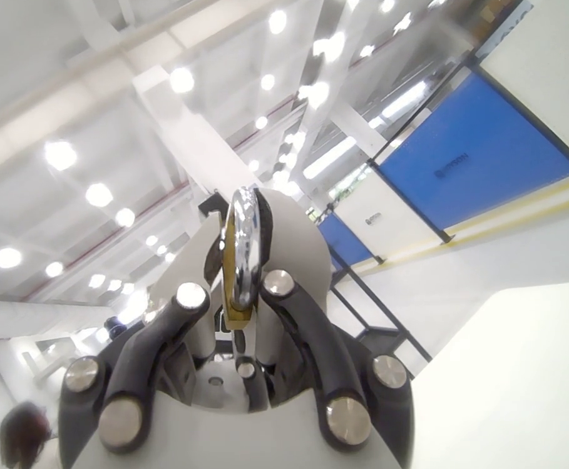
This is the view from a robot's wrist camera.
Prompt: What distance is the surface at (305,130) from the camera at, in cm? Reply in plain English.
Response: The range from the camera to the surface at (305,130) is 586.2 centimetres.

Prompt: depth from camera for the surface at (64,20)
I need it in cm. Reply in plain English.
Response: The surface at (64,20) lies at roughly 236.8 centimetres from the camera.

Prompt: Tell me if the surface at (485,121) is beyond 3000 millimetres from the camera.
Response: No.

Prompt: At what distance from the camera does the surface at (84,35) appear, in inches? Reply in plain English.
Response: The surface at (84,35) lies at roughly 99.9 inches from the camera.

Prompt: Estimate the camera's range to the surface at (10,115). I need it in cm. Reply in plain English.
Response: The camera is separated from the surface at (10,115) by 241.3 centimetres.

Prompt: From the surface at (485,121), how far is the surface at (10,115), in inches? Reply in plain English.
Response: In the real scene, the surface at (485,121) and the surface at (10,115) are separated by 159.2 inches, point to point.

